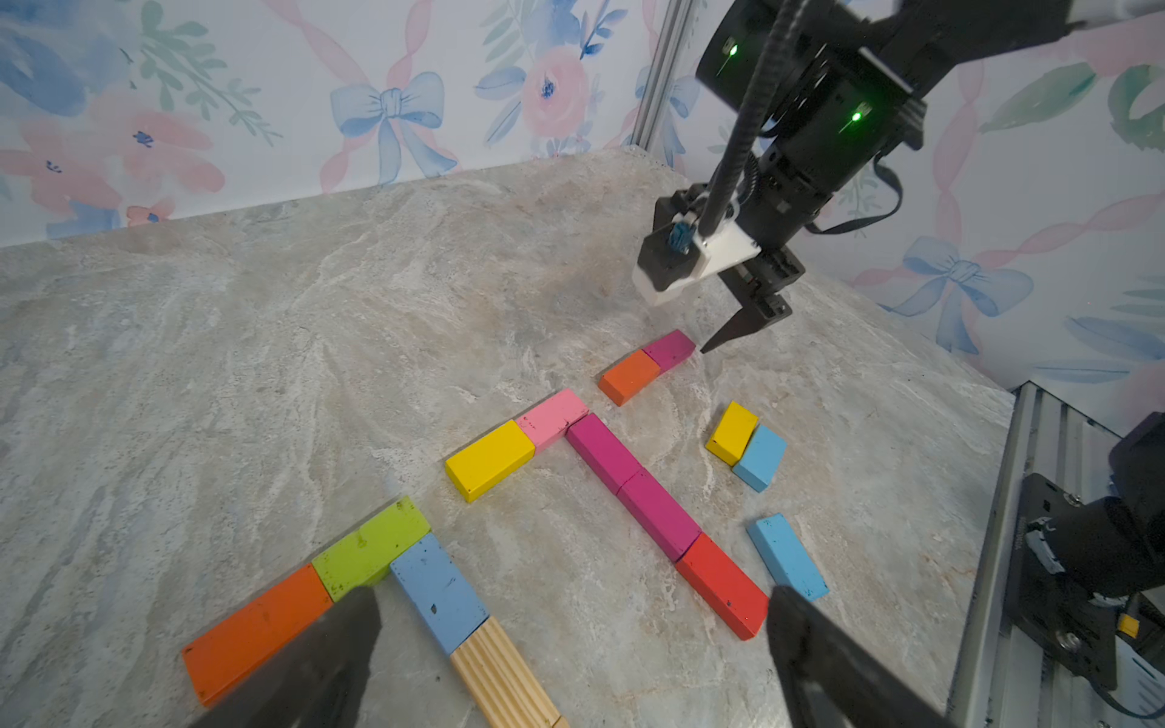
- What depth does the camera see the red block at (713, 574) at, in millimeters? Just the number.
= 281
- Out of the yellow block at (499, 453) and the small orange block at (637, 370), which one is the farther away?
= small orange block
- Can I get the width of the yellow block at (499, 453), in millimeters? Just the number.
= 32
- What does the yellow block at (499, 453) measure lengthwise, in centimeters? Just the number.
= 6.2
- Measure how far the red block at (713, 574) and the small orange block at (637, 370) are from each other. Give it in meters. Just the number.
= 0.176
